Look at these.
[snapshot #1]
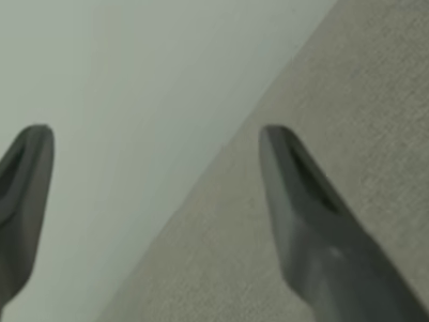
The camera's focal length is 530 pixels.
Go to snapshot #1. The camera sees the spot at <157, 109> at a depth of 68.5cm.
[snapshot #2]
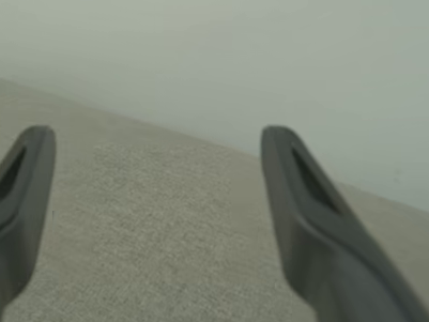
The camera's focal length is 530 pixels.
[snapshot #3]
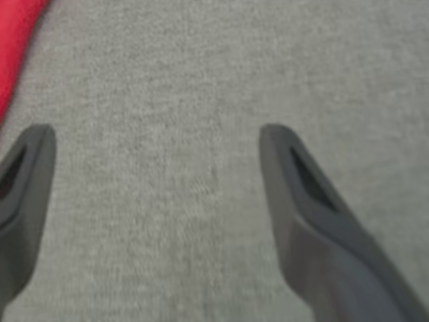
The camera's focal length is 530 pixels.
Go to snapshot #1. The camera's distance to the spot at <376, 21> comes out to 35.3cm.
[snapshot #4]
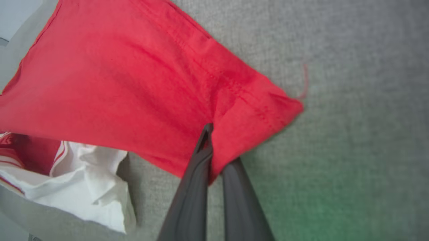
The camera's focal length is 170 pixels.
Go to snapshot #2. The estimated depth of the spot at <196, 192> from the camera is 43.2cm.
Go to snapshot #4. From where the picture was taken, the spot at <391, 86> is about 6.4cm away.
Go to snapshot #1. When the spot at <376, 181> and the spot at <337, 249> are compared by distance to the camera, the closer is the spot at <337, 249>.
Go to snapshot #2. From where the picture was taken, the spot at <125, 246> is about 36.4cm away.
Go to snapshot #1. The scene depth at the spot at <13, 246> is 8.4cm.
